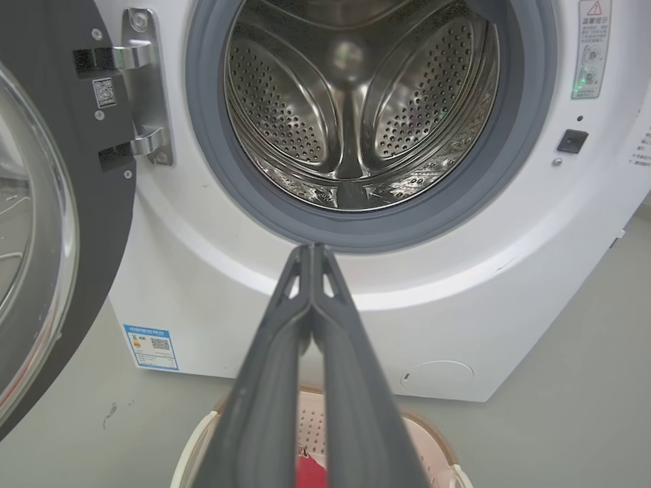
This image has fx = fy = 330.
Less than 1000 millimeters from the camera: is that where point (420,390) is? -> yes
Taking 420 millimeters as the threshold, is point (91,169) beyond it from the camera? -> no
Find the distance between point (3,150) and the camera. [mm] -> 179 millimeters
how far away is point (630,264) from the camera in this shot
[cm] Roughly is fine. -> 102 centimeters
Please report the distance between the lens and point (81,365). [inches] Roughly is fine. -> 23 inches
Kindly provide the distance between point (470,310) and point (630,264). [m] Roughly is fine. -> 0.95 meters
